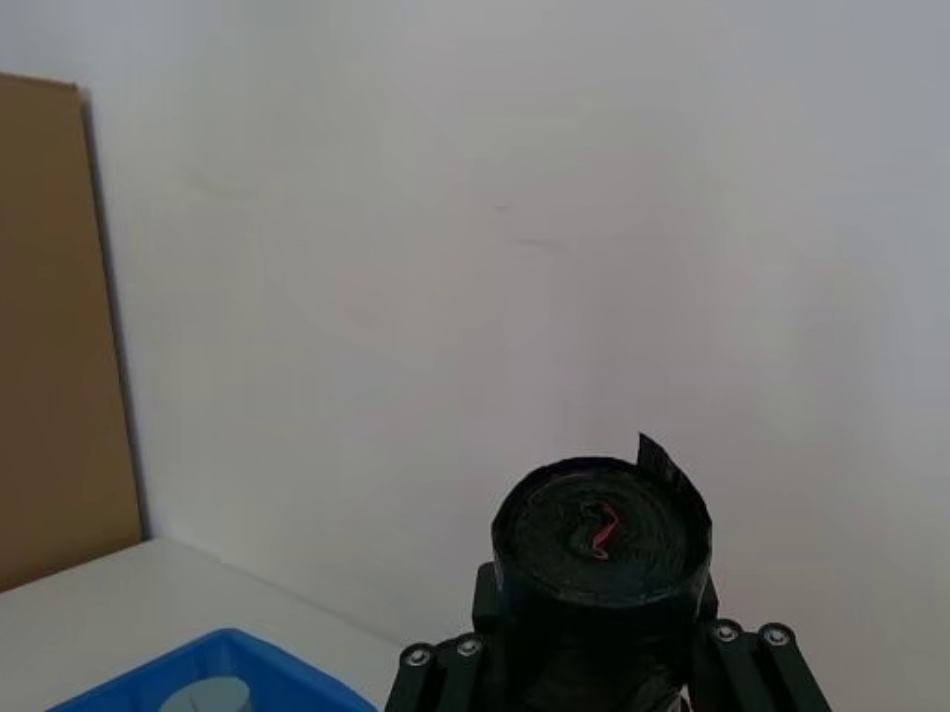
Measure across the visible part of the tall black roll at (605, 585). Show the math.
True size: about 3.8 cm
Opposite edges: (501, 593), (706, 578)
Apparent size = sqrt((706 - 501)^2 + (593 - 578)^2) = 206 px
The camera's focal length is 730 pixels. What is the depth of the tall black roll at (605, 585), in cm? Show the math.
Depth = focal length * true size / apparent size = 730 * 3.8 / 206 = 13.5 cm
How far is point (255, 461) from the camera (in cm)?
70.9
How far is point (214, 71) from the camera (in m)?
0.634
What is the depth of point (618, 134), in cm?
43.2
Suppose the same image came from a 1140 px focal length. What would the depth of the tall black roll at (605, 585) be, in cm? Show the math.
Depth = focal length * true size / apparent size = 1140 * 3.8 / 206 = 21.0 cm
